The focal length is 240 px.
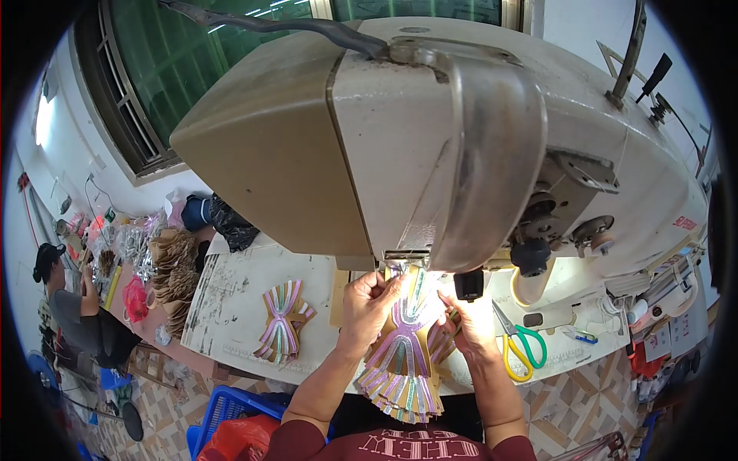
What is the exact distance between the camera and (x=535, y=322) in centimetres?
37.5

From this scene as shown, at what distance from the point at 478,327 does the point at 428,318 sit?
0.064m

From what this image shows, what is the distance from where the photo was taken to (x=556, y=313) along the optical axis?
369 millimetres

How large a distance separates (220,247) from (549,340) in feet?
2.799

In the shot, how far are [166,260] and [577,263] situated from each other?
1.012 m

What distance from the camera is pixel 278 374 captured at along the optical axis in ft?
1.252

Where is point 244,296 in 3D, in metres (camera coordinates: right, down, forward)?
(-0.291, 0.149, 0.491)

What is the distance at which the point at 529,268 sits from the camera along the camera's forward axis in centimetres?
9.4

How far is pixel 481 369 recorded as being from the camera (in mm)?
253

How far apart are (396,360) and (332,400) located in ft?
0.408

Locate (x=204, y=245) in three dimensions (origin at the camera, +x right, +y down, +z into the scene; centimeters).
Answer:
(-56.2, 4.0, 67.3)

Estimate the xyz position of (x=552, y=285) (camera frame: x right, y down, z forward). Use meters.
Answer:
(0.306, 0.085, 0.292)

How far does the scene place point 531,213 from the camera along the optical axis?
0.261 feet

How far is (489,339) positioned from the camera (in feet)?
0.784

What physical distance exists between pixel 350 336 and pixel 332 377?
0.076 meters

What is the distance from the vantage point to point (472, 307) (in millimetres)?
251

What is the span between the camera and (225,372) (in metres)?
0.490
